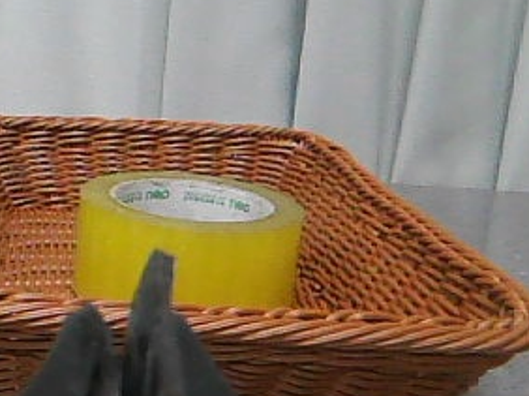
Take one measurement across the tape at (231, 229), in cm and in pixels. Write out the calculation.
Real size: about 10.5 cm
Edges: (77, 231), (299, 245)
Apparent size = sqrt((299 - 77)^2 + (245 - 231)^2) = 222 px
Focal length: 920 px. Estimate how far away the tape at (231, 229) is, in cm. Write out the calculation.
Depth = focal length * real size / apparent size = 920 * 10.5 / 222 = 43.5 cm
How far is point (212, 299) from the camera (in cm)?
40.7
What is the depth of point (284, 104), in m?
0.800
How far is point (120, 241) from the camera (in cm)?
41.1
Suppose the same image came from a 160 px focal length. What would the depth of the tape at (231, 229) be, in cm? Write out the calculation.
Depth = focal length * real size / apparent size = 160 * 10.5 / 222 = 7.6 cm
